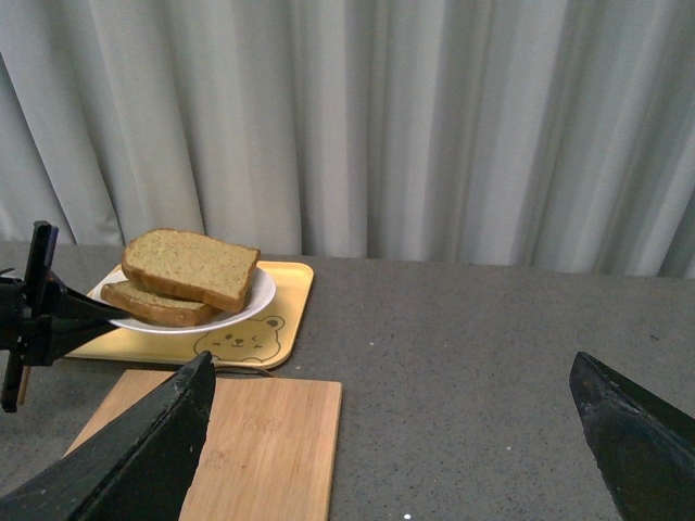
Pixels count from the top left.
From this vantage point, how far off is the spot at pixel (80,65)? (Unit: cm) 61.7 cm
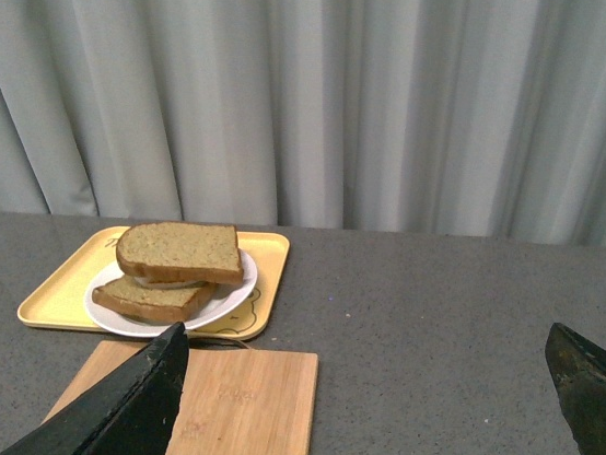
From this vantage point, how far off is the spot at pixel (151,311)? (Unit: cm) 48.1 cm
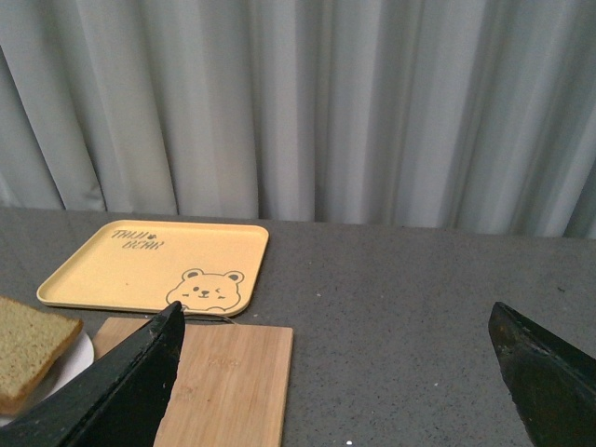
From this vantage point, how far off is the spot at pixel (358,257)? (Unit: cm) 61.7 cm
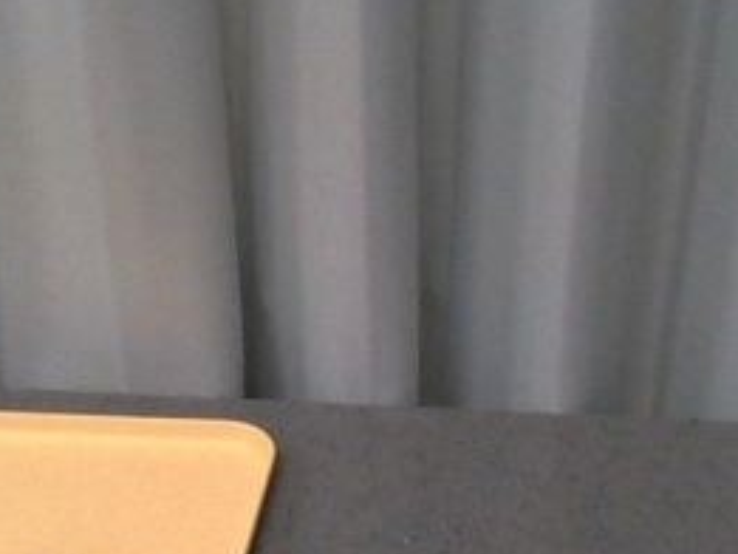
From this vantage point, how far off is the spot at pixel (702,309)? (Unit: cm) 69.2 cm
